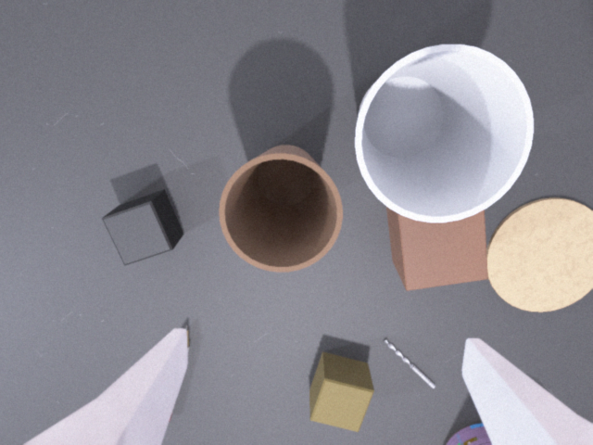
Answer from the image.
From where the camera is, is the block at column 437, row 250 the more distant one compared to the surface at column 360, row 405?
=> no
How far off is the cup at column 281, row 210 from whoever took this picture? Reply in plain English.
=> It's about 349mm away.
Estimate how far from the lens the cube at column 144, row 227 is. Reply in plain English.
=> Approximately 332mm.
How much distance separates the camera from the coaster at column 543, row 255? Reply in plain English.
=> 369mm or so.
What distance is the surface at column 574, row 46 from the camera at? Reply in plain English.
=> Estimated at 330mm.
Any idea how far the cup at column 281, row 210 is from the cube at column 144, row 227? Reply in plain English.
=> About 93mm apart.
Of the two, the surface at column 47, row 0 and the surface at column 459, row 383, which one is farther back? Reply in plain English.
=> The surface at column 459, row 383 lies farther out.
